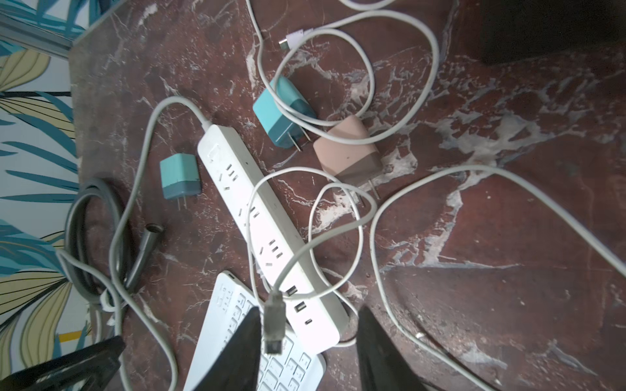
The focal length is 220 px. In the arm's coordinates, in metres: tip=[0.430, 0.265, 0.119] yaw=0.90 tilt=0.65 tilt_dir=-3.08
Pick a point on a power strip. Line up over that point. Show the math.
Power strip: pixel (318, 318)
Where the gripper would land: (308, 317)
Gap right in the image ≈ -0.032 m, after correcting for the viewing angle (in raw pixels, the point is right of the landing spot)
Gap up in the image ≈ -0.047 m
Image right, in the arm's axes = (cos(yaw), sin(yaw)) = (cos(0.90), sin(0.90)) = (0.622, 0.783)
Image up, in the arm's axes = (-sin(yaw), cos(yaw)) = (-0.783, 0.622)
Move = gap right × image right + gap up × image up = -0.032 × (0.622, 0.783) + (-0.047) × (-0.783, 0.622) = (0.017, -0.054) m
Target = tip + move = (0.430, 0.265) + (0.017, -0.054) = (0.447, 0.211) m
Distance to move = √(0.017² + (-0.054)²) = 0.057 m
Lined up before the move (within 0.02 m)? 0.057 ≥ 0.02, so no
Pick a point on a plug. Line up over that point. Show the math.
Plug: pixel (275, 316)
Where the gripper would land: (308, 317)
Gap right in the image ≈ -0.003 m
Gap up in the image ≈ 0.009 m
Image right, in the arm's axes = (cos(yaw), sin(yaw)) = (cos(0.90), sin(0.90)) = (0.622, 0.783)
Image up, in the arm's axes = (-sin(yaw), cos(yaw)) = (-0.783, 0.622)
Move = gap right × image right + gap up × image up = -0.003 × (0.622, 0.783) + 0.009 × (-0.783, 0.622) = (-0.009, 0.003) m
Target = tip + move = (0.430, 0.265) + (-0.009, 0.003) = (0.421, 0.268) m
Distance to move = √((-0.009)² + 0.003²) = 0.009 m
Lined up before the move (within 0.02 m)? 0.009 < 0.02, so yes
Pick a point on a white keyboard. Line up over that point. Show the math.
White keyboard: pixel (292, 371)
Where the gripper would land: (308, 317)
Gap right in the image ≈ -0.073 m
Gap up in the image ≈ -0.119 m
Image right, in the arm's axes = (cos(yaw), sin(yaw)) = (cos(0.90), sin(0.90)) = (0.622, 0.783)
Image up, in the arm's axes = (-sin(yaw), cos(yaw)) = (-0.783, 0.622)
Move = gap right × image right + gap up × image up = -0.073 × (0.622, 0.783) + (-0.119) × (-0.783, 0.622) = (0.048, -0.131) m
Target = tip + move = (0.430, 0.265) + (0.048, -0.131) = (0.478, 0.134) m
Distance to move = √(0.048² + (-0.131)²) = 0.140 m
Lined up before the move (within 0.02 m)? 0.140 ≥ 0.02, so no
